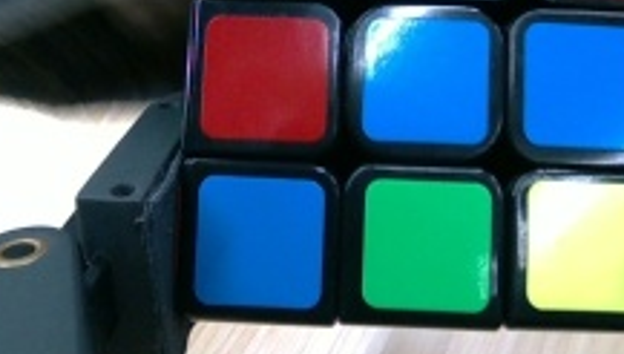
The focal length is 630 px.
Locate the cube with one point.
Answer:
[424, 82]

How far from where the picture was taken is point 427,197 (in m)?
0.081

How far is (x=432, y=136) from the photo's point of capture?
3.20 inches

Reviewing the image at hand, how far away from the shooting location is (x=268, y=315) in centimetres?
8.4

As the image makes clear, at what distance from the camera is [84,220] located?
0.076m

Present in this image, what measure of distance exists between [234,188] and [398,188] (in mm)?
21

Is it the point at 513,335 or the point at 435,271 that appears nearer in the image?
the point at 435,271

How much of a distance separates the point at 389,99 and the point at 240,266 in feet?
0.096

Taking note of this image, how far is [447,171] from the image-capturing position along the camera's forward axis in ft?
0.266

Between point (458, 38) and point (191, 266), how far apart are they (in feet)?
0.152

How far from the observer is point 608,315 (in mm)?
81

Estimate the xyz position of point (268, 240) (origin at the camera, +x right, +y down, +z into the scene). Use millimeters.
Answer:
(-5, 8, 83)

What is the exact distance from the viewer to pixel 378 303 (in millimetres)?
82

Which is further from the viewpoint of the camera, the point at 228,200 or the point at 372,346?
the point at 372,346

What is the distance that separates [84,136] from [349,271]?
0.291 m

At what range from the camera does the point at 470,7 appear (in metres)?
0.082

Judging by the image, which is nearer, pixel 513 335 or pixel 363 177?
pixel 363 177

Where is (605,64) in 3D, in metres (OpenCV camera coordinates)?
(0.039, -0.015, 0.081)
